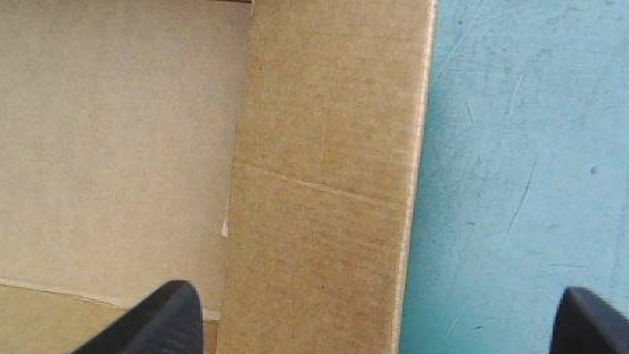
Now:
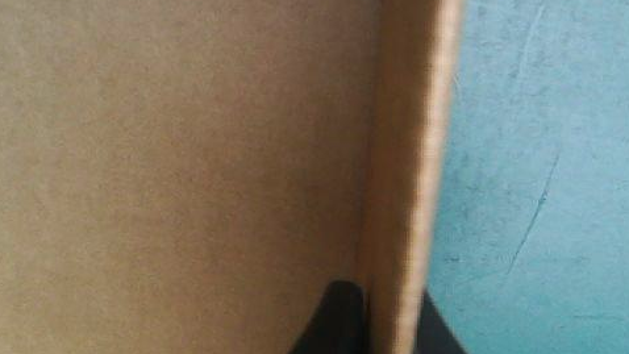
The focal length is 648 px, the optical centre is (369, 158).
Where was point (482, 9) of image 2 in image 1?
[486, 77]
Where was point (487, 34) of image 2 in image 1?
[489, 90]
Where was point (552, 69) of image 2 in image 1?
[529, 109]
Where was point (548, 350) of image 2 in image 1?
[536, 287]
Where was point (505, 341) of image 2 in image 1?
[507, 279]
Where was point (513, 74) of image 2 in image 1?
[506, 112]
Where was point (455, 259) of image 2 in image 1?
[473, 223]
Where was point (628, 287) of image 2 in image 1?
[587, 245]
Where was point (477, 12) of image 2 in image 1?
[483, 78]
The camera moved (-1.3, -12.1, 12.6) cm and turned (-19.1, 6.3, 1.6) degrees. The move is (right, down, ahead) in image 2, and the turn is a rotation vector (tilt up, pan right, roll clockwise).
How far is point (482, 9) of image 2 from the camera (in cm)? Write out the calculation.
Match in image 1: (486, 77)
Lens distortion: small
Corrected for the turn = (486, 77) rotated by (19.1, -6.3, -1.6) degrees = (416, -161)
Parallax in y = -161 − 9 = -170 px
Pixels from centre = -161 − 158 = -319 px
Depth = (focal length × move down − pixels from centre × move ahead) / parallax = (648 × (-12.1) − (-319) × 12.6) / (-170) = (-7840.8 − (-4019.4)) / (-170) = -3821.4 / (-170) = 22.5 cm
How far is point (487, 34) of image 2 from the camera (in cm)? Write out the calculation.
Match in image 1: (489, 90)
Lens distortion: small
Corrected for the turn = (489, 90) rotated by (19.1, -6.3, -1.6) degrees = (419, -145)
Parallax in y = -145 − 34 = -179 px
Pixels from centre = -145 − 158 = -303 px
Depth = (focal length × move down − pixels from centre × move ahead) / parallax = (648 × (-12.1) − (-303) × 12.6) / (-179) = (-7840.8 − (-3817.8)) / (-179) = -4023 / (-179) = 22.5 cm
